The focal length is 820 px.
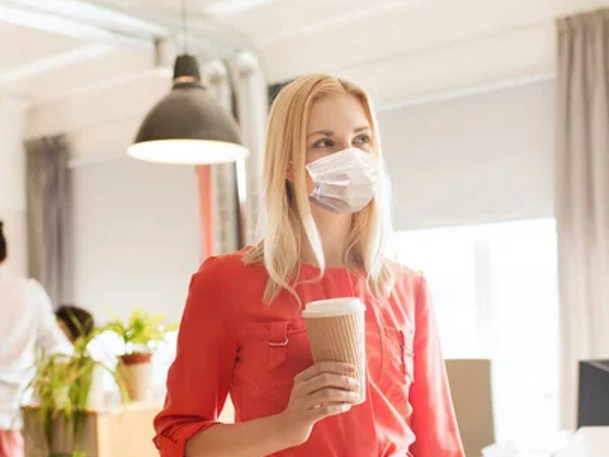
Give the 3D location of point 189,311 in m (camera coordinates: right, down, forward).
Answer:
(-0.20, 0.14, 1.39)

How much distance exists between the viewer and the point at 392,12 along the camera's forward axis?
5581 mm

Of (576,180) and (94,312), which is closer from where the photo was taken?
(576,180)

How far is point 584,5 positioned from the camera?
4.86m

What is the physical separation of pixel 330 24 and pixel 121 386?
3391 millimetres

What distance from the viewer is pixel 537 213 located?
16.7 feet

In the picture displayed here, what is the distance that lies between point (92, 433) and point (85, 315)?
1694 mm

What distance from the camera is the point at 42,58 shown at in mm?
6521

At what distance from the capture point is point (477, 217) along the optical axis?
531 cm

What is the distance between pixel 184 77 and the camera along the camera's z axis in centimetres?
391

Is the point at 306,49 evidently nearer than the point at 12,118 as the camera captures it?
Yes

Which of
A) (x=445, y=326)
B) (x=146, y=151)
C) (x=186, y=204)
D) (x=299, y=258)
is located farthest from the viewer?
(x=186, y=204)

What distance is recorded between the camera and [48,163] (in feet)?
25.8

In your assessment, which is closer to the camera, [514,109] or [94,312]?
[514,109]

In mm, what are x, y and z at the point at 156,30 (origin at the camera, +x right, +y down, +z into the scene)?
(-980, -1302, 5376)

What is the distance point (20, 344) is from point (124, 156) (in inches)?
139

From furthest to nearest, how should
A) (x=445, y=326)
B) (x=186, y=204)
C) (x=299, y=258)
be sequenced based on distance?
(x=186, y=204)
(x=445, y=326)
(x=299, y=258)

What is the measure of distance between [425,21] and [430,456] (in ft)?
14.3

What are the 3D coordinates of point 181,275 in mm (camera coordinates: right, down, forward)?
(-1046, 398, 6924)

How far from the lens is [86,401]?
328cm

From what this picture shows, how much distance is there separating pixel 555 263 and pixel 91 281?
14.3ft

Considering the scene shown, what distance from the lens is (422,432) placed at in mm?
1495

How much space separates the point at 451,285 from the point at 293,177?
14.5ft
